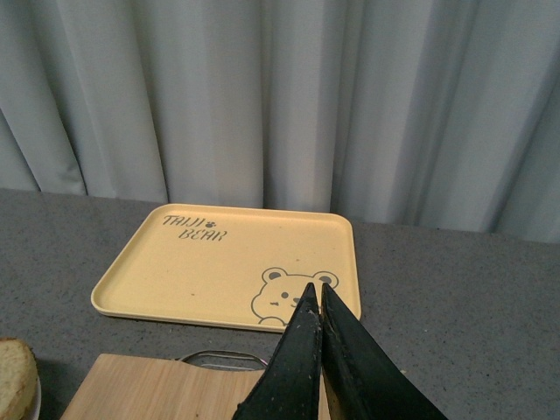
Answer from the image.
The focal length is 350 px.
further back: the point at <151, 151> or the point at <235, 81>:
point at <151, 151>
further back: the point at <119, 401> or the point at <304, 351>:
point at <119, 401>
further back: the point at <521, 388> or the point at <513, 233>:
point at <513, 233>
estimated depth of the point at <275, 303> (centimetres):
40.1
